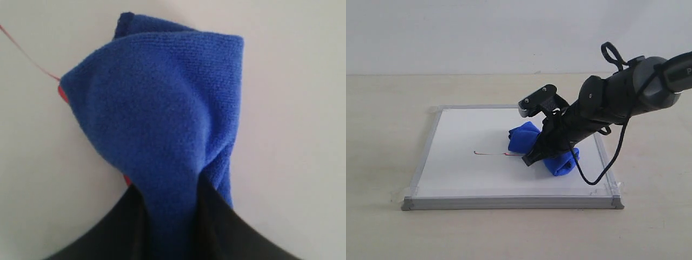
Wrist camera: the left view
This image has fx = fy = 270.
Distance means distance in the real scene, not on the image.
### Judging from the image, how far is the spot at pixel column 232, row 99 from the spot at pixel column 241, row 103?
Somewhere around 0.040 m.

### is the spot at pixel column 199, row 60 behind the spot at pixel column 241, row 103 depth-wise
No.

### What's the z-distance of the bunched cloth at column 163, row 124 from the camera?
0.093 m, roughly.

